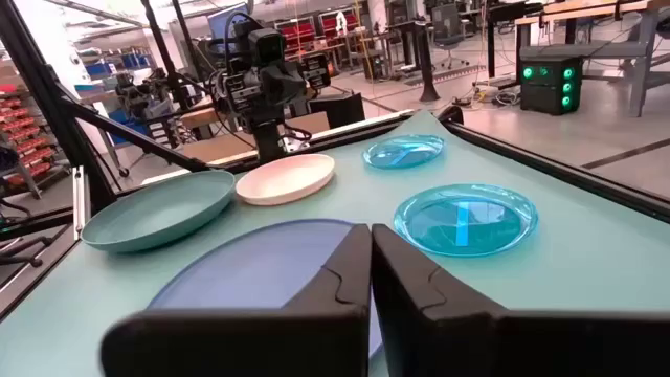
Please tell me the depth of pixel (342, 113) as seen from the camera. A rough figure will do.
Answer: Its depth is about 2.5m.
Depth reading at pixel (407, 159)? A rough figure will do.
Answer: Maybe 0.6m.
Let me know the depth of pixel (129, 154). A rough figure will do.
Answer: About 4.7m.
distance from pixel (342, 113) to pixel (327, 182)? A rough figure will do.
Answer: About 2.0m, straight-line.
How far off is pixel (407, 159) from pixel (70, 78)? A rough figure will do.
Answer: Around 4.5m.
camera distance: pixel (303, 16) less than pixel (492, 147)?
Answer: No.
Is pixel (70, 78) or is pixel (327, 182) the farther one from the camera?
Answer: Pixel (70, 78) is deeper.
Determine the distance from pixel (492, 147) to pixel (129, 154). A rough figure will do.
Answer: Around 5.2m, point to point.
